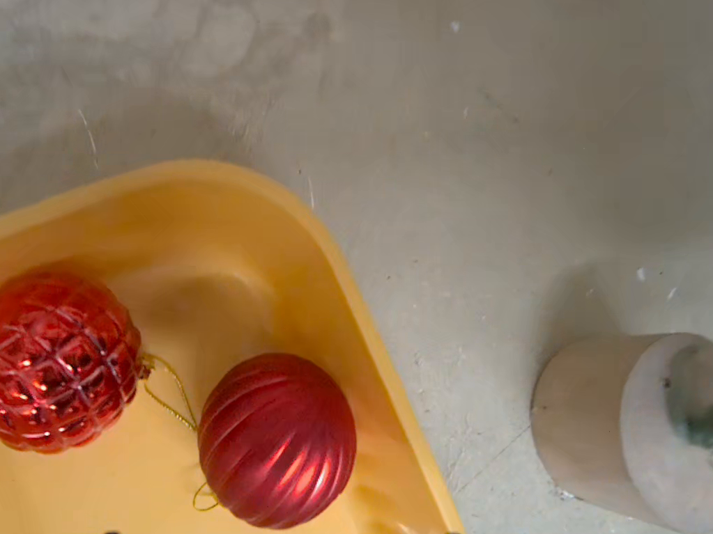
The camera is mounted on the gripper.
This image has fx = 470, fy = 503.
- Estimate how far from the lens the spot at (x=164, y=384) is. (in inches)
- Close to 7.1 inches.
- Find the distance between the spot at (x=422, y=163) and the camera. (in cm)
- 25.1 centimetres, roughly.
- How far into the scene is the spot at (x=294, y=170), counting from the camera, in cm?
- 22.4 centimetres from the camera.
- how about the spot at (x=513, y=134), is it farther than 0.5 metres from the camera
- no
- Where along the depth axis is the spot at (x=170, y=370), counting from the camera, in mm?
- I'd estimate 183 millimetres.
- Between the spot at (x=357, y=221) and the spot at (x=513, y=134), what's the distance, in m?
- Estimated: 0.105 metres.
